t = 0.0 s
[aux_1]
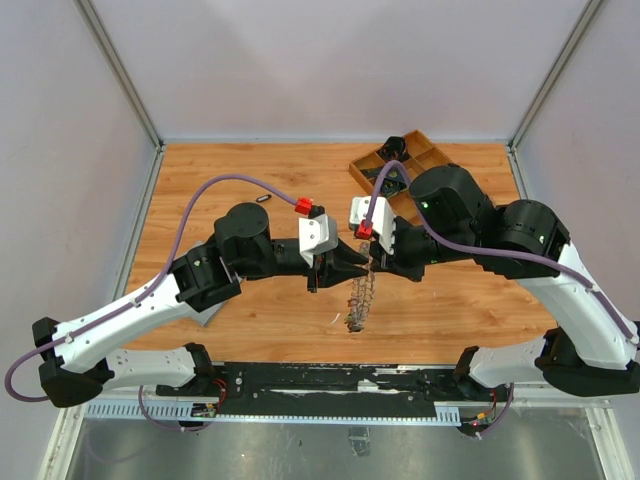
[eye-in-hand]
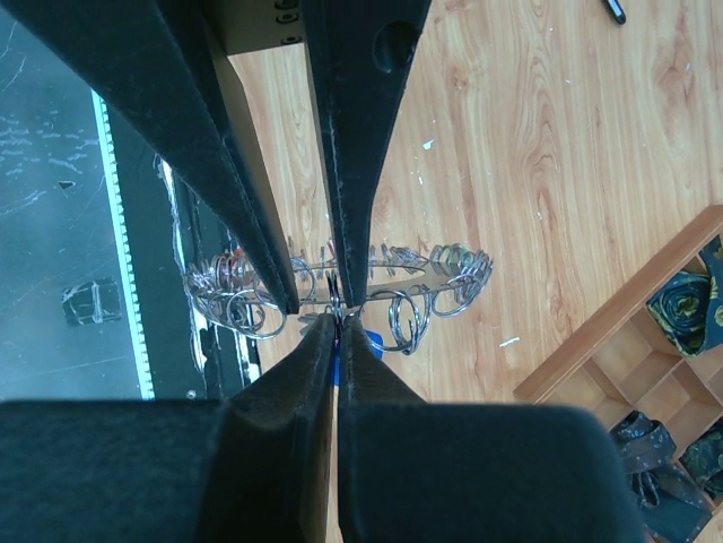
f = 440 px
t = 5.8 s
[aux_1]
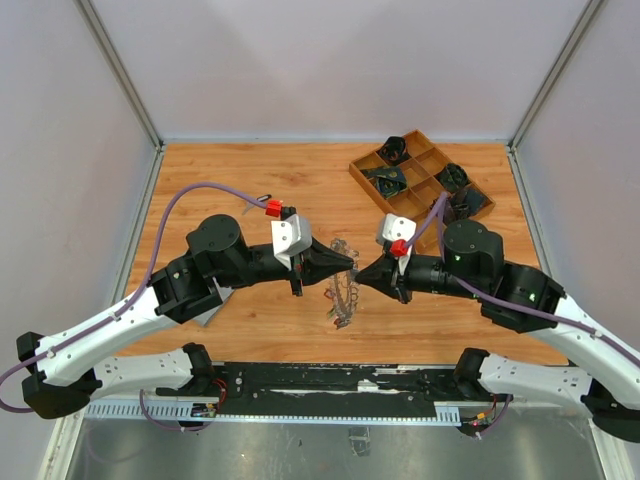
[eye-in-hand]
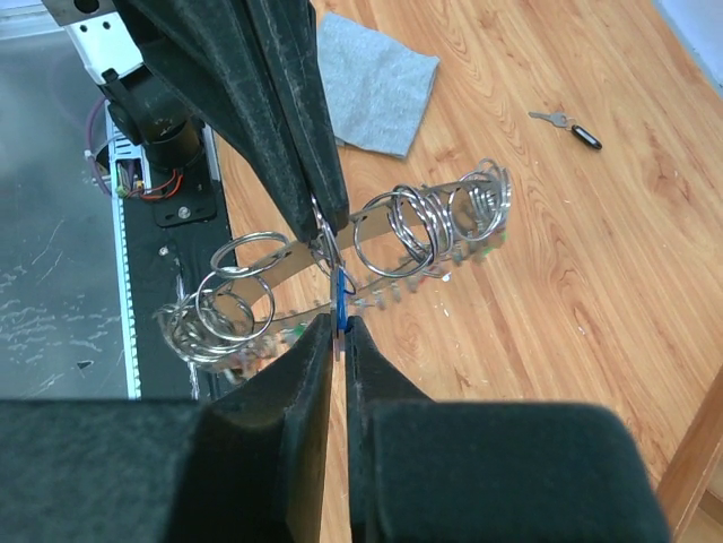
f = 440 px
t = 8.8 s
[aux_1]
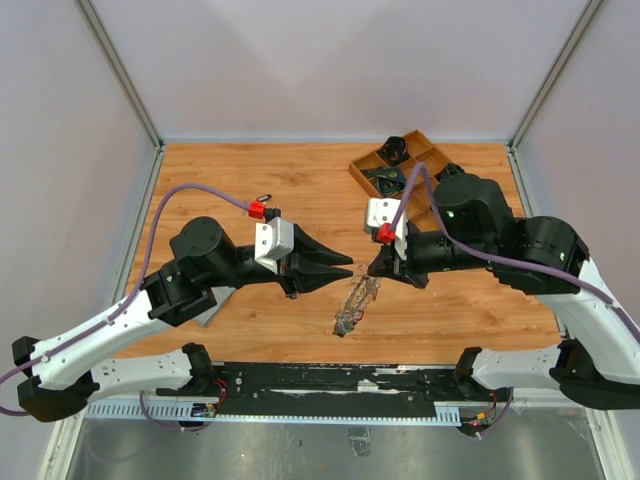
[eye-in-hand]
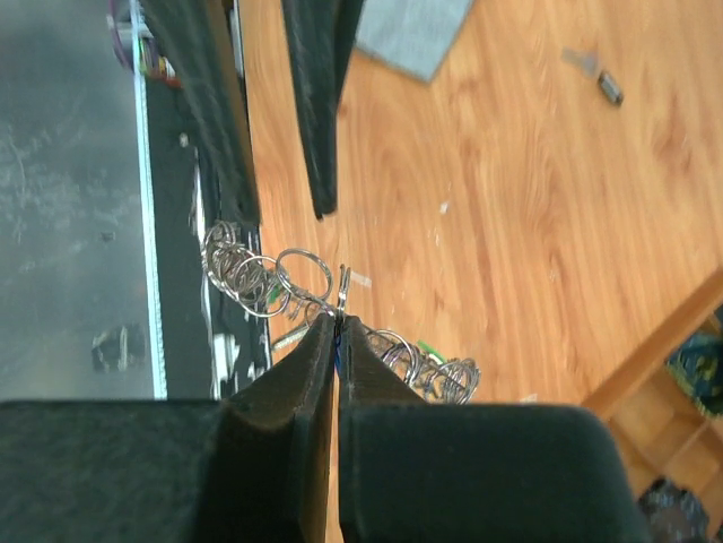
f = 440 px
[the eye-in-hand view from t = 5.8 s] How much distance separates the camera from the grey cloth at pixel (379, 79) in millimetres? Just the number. 578
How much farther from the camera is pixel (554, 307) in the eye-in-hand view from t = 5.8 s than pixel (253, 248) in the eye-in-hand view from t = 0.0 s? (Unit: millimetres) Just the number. 386
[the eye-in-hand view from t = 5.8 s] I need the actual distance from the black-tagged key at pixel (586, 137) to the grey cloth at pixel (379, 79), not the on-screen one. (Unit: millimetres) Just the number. 286
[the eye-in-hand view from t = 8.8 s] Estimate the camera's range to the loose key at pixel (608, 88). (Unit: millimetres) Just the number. 579
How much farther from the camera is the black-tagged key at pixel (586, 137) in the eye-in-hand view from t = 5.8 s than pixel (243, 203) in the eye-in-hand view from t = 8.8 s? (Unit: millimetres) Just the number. 471
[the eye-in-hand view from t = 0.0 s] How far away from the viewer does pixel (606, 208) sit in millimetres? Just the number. 538
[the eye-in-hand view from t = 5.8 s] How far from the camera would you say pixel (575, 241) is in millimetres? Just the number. 528
